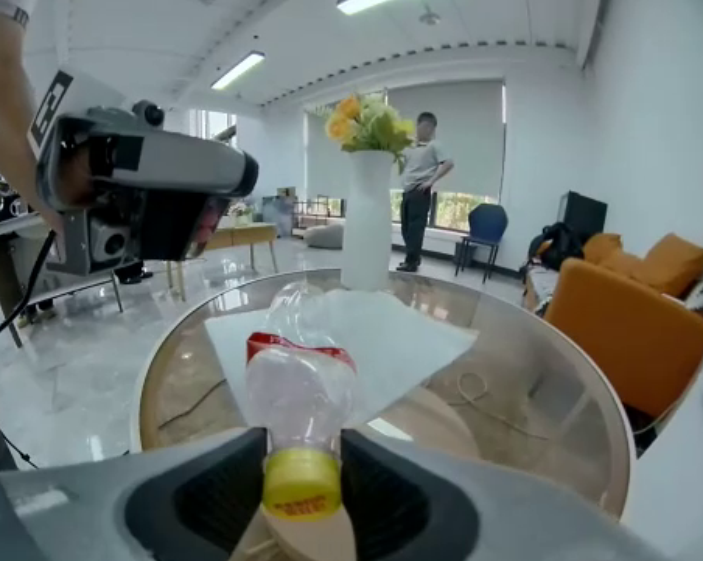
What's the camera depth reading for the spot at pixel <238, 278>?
About 1.92 m

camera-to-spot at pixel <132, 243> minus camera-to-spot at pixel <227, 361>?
About -0.06 m

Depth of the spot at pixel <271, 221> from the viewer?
About 4.57 m

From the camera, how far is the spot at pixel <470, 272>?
About 2.93 m

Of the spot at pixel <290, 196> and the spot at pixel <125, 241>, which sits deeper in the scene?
The spot at pixel <290, 196>

